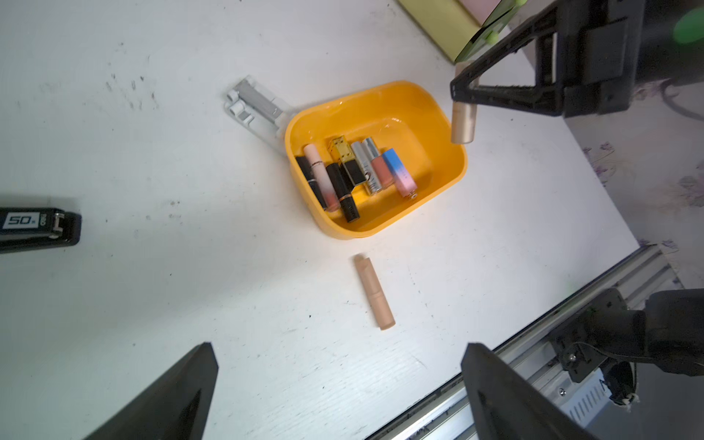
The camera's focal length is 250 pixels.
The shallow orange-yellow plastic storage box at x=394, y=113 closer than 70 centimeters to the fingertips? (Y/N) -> Y
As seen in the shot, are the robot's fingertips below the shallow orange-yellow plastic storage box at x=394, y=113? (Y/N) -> Y
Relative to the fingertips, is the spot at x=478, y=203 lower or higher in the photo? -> higher
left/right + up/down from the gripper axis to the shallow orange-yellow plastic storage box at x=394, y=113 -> 7.7 centimeters right, 4.7 centimeters up
